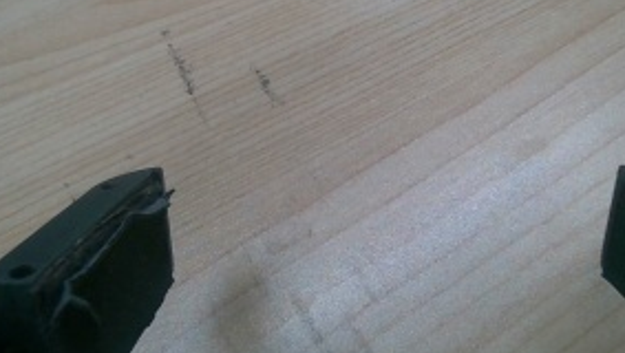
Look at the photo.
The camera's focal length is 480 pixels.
Q1. Camera-to-spot at pixel x=305, y=115 range?
A1. Its depth is about 141 millimetres.

Q2. For this image, is the camera closer to the spot at pixel x=277, y=338 or not, when compared with the spot at pixel x=113, y=166?
A2. Yes.

Q3. Does the spot at pixel x=115, y=332 appear closer to the camera than the spot at pixel x=606, y=71 in this picture?
A3. Yes.

Q4. What's the distance from my viewpoint to the spot at pixel x=107, y=120?
A4. Estimated at 149 millimetres.

Q5. What's the distance from my viewpoint to the spot at pixel x=537, y=184?
A5. The camera is 124 millimetres from the spot at pixel x=537, y=184.

Q6. Between the spot at pixel x=107, y=120 and the spot at pixel x=606, y=71, how far is it?
A6. My estimate is 150 millimetres.

Q7. Now find how far the spot at pixel x=537, y=184 is from the spot at pixel x=113, y=166.
A7. Just about 118 millimetres.

